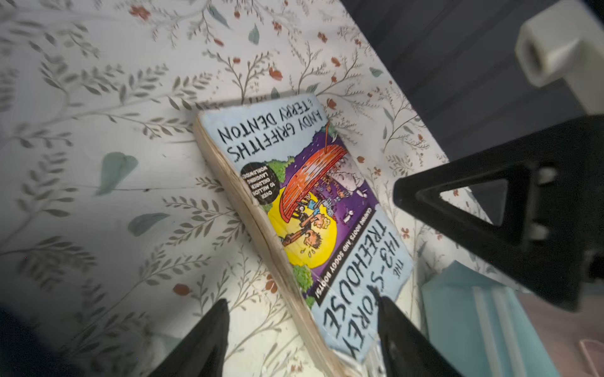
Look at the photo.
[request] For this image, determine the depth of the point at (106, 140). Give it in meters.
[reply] Roughly 0.146 meters
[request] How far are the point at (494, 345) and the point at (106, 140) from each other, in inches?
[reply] Roughly 12.9 inches
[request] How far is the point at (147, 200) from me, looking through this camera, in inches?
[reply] Roughly 5.7 inches
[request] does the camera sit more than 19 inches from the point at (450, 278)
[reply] No
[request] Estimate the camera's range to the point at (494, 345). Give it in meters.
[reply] Roughly 0.171 meters
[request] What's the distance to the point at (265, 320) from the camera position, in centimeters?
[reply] Roughly 15.5 centimeters
